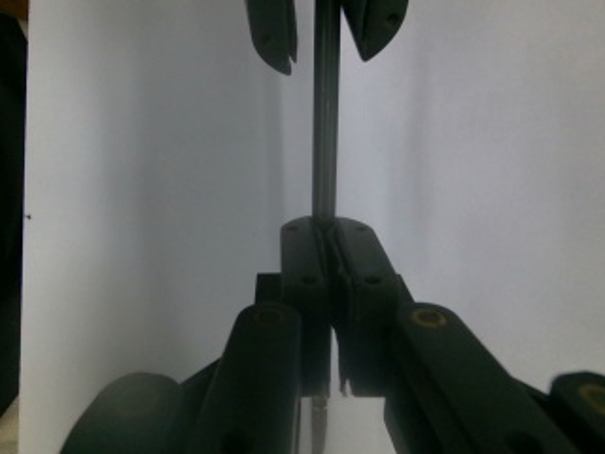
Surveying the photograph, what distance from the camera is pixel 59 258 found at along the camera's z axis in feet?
0.524

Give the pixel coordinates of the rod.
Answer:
(326, 123)

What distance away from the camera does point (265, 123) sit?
15.8 cm

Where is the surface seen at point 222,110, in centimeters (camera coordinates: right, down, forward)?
(-3.1, -4.5, 15.8)

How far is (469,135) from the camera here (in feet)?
0.516

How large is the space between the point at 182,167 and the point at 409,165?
8.7 centimetres

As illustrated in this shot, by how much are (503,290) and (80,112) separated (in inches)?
7.02

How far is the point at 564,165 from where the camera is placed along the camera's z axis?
0.516 feet

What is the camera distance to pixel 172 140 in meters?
0.158

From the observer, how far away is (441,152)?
0.158 m

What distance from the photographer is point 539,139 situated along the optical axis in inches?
6.19

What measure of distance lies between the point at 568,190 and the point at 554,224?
0.014m

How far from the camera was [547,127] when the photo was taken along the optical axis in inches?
6.18

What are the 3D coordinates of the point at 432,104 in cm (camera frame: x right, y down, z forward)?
(4.9, -4.6, 15.7)

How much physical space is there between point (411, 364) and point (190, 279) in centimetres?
11.5
